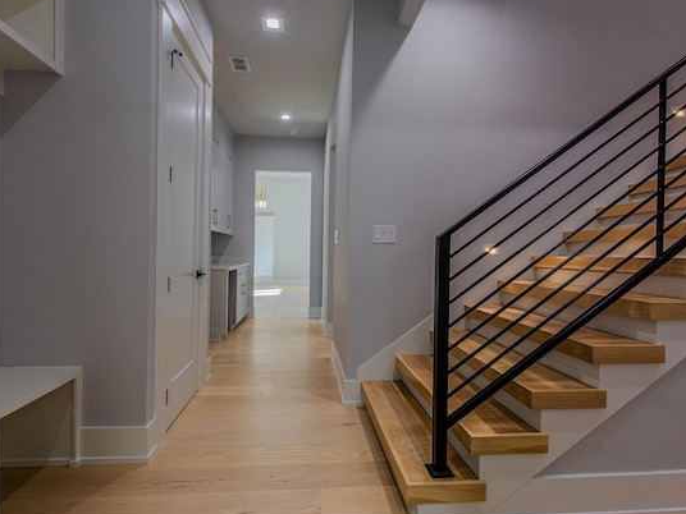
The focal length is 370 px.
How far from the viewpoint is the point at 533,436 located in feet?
5.14

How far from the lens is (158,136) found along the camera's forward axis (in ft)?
6.44

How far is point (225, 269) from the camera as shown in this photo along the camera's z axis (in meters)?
4.34

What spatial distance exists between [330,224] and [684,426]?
3447 mm

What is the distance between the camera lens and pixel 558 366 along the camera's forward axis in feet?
6.18

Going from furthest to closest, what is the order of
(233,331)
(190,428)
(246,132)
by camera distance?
(246,132), (233,331), (190,428)

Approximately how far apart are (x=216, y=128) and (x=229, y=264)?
1.84m

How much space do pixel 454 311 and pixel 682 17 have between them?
278 centimetres

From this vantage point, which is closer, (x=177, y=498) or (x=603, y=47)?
(x=177, y=498)

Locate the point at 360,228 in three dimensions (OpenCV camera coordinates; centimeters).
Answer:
(12, -20, 265)

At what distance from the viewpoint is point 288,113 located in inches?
195

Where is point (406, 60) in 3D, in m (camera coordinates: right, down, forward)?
(0.44, -1.39, 2.66)

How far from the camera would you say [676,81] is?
10.0ft

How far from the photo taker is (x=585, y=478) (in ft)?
5.49

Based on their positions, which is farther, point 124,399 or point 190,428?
point 190,428

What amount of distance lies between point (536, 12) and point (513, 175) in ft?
4.02

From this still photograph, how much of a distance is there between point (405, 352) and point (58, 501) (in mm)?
2088

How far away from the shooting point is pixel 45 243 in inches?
71.4

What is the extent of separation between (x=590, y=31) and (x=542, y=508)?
10.4 feet

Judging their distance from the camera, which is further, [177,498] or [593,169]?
[593,169]

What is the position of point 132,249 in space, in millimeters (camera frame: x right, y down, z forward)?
(-1104, -37, 1883)

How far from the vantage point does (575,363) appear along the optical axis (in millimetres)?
1775

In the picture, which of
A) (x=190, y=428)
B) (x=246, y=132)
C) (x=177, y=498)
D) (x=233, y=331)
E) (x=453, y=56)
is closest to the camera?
(x=177, y=498)
